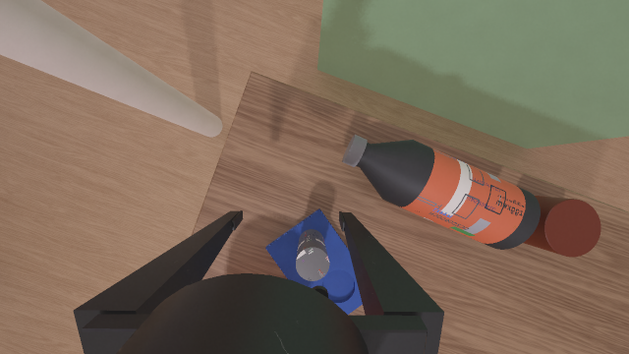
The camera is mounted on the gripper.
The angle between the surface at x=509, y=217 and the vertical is 83°.
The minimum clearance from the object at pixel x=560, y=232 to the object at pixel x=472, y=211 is 0.024 m.
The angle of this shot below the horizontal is 88°.
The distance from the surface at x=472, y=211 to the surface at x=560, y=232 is 0.101 m.
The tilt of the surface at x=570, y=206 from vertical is 90°.
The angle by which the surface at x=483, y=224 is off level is 35°.
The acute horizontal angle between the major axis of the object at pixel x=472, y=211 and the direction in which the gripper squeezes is 23°.
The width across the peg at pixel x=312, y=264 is 0.028 m.
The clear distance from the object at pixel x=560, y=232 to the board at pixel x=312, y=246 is 0.166 m.
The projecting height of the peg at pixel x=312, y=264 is 0.065 m.
